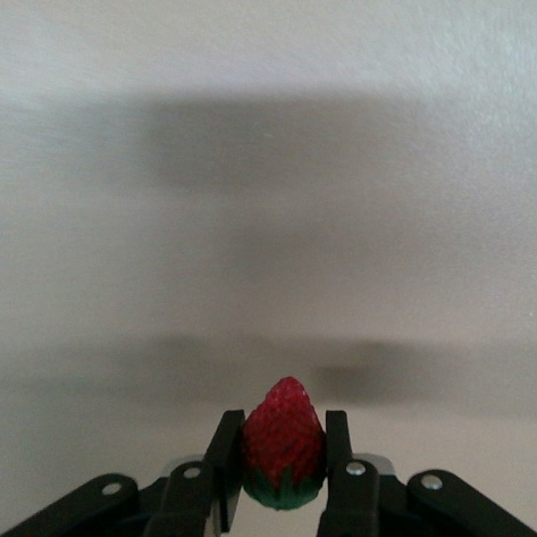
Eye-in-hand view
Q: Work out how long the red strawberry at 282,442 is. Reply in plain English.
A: The longest visible dimension of the red strawberry at 282,442 is 4.1 cm.
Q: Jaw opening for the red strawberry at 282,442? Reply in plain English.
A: The red strawberry at 282,442 is roughly 2.7 cm across.
